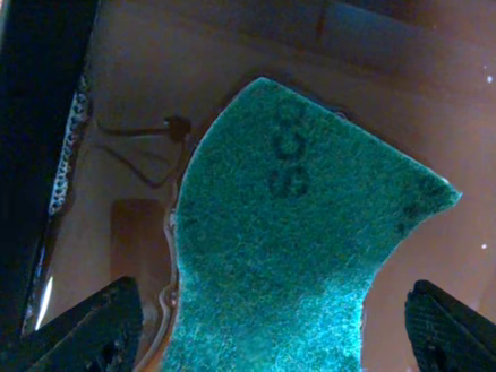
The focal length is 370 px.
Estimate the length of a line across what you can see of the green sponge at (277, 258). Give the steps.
True size ≈ 6.3 cm
Opposite edges: (180, 202), (361, 307)
Apparent size = √((361 − 180)² + (307 − 202)²) = 209 px
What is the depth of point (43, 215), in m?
0.104
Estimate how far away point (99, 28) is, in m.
0.105
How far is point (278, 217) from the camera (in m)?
0.098
